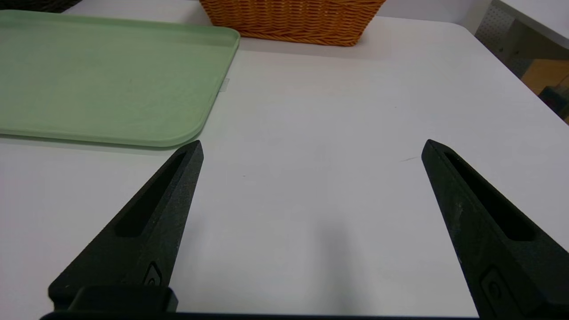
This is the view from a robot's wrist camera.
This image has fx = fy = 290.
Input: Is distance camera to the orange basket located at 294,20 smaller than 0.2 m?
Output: No
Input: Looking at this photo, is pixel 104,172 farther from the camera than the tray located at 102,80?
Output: No
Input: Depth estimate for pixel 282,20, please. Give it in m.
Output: Depth: 0.413 m.
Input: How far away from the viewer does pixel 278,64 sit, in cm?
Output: 38.8 cm, roughly.
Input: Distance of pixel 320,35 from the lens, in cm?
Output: Close to 42.8 cm.
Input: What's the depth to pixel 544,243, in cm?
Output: Its depth is about 7.0 cm.
